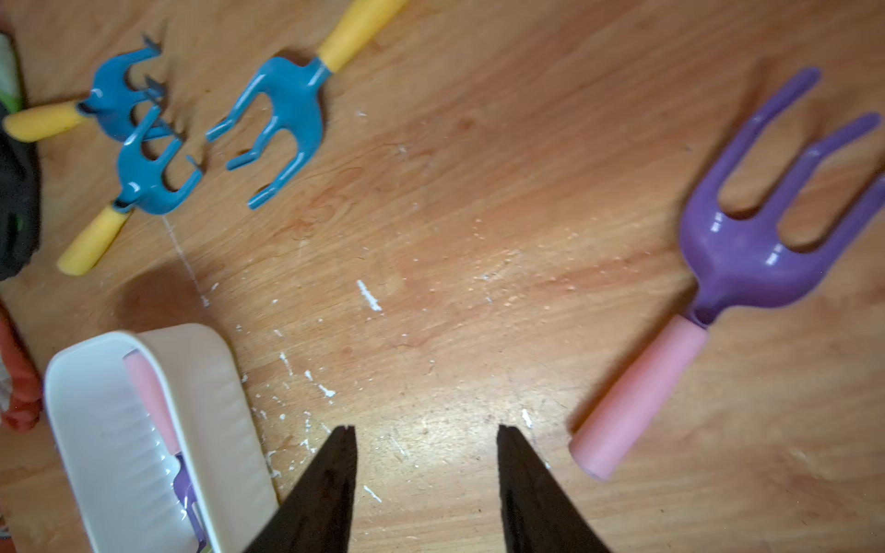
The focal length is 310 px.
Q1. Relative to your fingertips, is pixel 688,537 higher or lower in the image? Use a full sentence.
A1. Pixel 688,537 is lower in the image.

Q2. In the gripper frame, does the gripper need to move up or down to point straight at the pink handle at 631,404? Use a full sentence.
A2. In gripper coordinates, pointing straight at the pink handle at 631,404 requires the gripper to move down.

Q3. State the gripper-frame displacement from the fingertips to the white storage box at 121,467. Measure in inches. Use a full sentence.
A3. My fingers reach the white storage box once I move 12.2 inches left, 8.2 inches down and 5.0 inches forward.

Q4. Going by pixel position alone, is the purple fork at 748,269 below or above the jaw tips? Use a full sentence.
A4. The purple fork at 748,269 appears above the jaw tips in the photo.

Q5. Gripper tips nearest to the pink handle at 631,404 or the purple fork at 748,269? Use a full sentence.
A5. Of the pink handle at 631,404 and the purple fork at 748,269, the manipulator's fingertips sit nearer to the pink handle.

